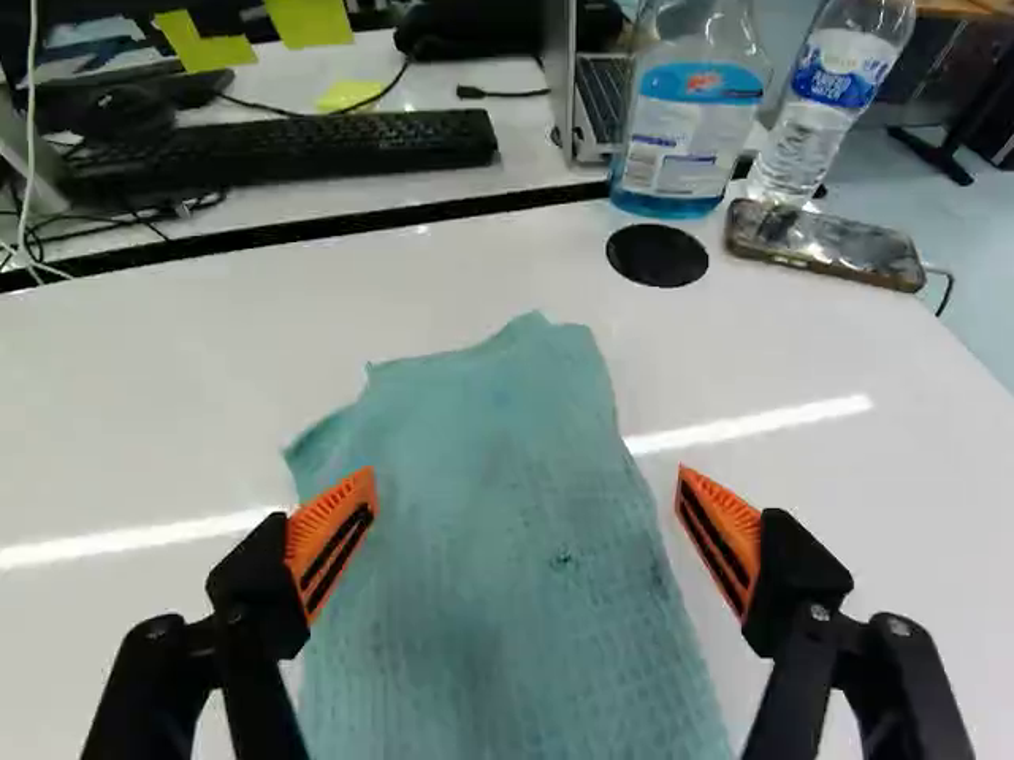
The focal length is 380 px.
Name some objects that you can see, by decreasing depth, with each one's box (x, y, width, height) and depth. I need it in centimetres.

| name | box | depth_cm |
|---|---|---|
| yellow sticky note | [315, 81, 72, 31] | 51.6 |
| black keyboard | [575, 57, 56, 87] | 50.2 |
| silver laptop | [542, 0, 87, 163] | 48.2 |
| black computer mouse | [73, 86, 103, 53] | 42.2 |
| yellow sticky note | [154, 10, 103, 63] | 37.7 |
| black keyboard | [63, 109, 434, 92] | 37.4 |
| smartphone | [726, 200, 199, 93] | 33.4 |
| clear plastic water bottle | [610, 0, 160, 217] | 27.4 |
| clear plastic water bottle | [748, 0, 168, 206] | 26.6 |
| teal cloth | [285, 314, 444, 446] | 16.7 |

